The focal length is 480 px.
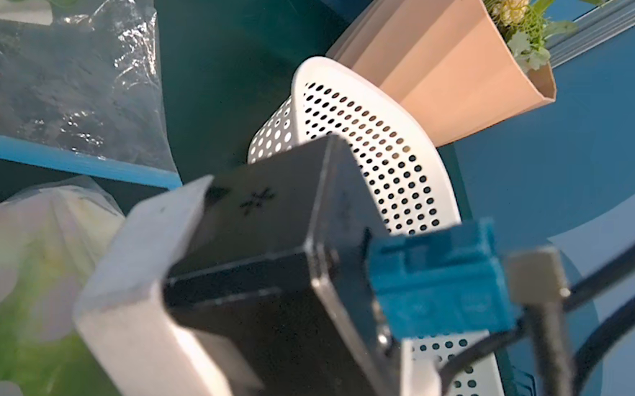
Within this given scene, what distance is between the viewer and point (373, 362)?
0.238 ft

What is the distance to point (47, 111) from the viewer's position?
9.51 inches

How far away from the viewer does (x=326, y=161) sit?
3.08 inches

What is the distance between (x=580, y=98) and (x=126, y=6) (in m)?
0.701

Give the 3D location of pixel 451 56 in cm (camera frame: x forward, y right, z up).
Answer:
(48.0, 11.3, 11.8)

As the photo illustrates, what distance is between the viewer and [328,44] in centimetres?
62.2

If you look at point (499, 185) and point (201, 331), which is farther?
point (499, 185)

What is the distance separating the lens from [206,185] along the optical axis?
0.086 m

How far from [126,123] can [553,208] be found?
26.11 inches

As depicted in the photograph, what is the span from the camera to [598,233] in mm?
737

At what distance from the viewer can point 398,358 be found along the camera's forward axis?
0.081 m

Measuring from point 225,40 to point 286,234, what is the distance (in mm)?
430

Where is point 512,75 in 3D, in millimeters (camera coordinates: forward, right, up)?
(483, 164, 100)

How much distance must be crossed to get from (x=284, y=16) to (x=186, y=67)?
0.194 m

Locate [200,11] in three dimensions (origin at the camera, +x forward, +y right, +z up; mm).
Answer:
(448, -113, 164)

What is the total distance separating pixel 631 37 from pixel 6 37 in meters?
0.805

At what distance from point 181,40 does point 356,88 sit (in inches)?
6.38

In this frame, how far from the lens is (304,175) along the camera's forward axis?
77 millimetres

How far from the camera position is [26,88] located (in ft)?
0.773
